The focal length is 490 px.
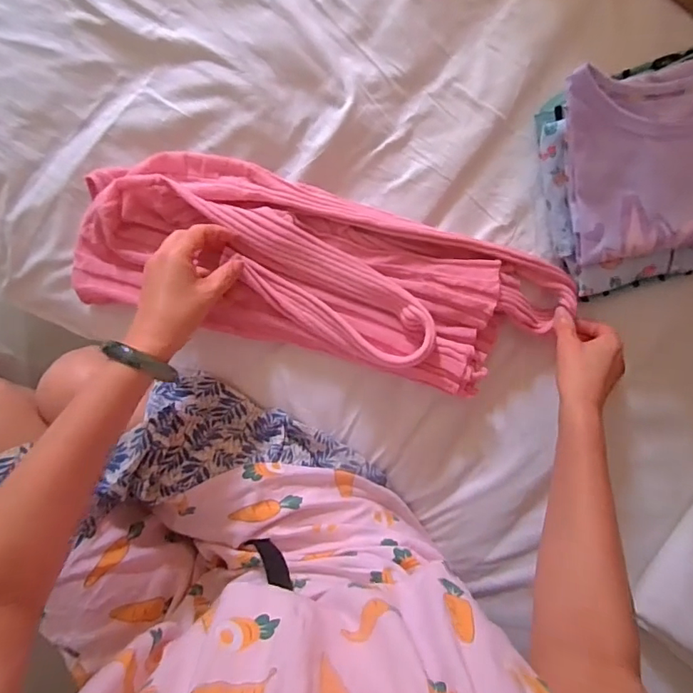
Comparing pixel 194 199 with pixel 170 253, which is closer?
pixel 170 253

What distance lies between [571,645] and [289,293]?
406mm

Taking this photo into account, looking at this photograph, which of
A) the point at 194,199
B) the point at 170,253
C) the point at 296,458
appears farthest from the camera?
the point at 296,458

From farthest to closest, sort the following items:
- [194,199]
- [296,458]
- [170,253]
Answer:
[296,458] > [194,199] > [170,253]

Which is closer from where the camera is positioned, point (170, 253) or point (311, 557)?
point (170, 253)

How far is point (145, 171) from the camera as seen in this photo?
50.3 centimetres

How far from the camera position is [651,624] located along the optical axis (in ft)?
1.88

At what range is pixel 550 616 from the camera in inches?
16.86

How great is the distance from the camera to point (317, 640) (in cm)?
35.7

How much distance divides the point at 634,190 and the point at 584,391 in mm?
215

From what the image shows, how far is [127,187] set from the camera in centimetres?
48.9

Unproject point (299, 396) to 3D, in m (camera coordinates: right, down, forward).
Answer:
(-0.053, 0.057, 0.558)

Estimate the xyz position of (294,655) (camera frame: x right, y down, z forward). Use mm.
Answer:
(-34, 206, 325)

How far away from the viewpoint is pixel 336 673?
33.6cm

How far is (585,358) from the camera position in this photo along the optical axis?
49.3 cm

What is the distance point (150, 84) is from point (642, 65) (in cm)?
51.4

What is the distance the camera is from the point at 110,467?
1.608 feet

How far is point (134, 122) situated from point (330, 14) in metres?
0.23

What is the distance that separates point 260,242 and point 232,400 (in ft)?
0.58

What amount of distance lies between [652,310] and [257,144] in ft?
1.61

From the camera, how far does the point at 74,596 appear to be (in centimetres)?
47.2

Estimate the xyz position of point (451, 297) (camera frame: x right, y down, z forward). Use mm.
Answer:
(114, -53, 526)

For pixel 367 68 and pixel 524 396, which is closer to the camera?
pixel 367 68
